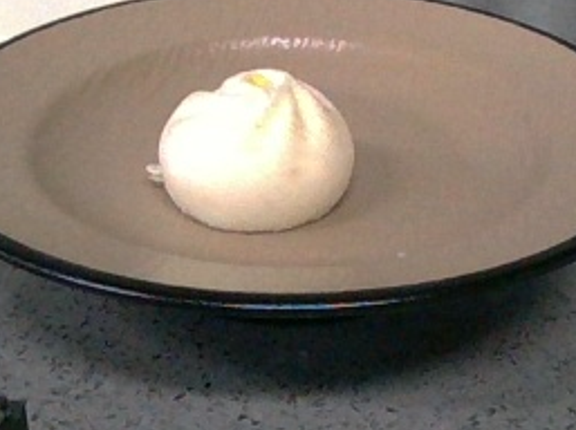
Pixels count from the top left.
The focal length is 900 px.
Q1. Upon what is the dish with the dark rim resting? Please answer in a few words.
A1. On a speckled grey surface

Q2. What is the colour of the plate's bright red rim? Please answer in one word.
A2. Black

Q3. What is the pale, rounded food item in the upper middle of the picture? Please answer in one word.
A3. Bun

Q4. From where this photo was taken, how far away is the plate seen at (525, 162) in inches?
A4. 11.1

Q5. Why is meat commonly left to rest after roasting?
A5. Resting allows the juices to redistribute, so that the meat remains moist when it is carved.

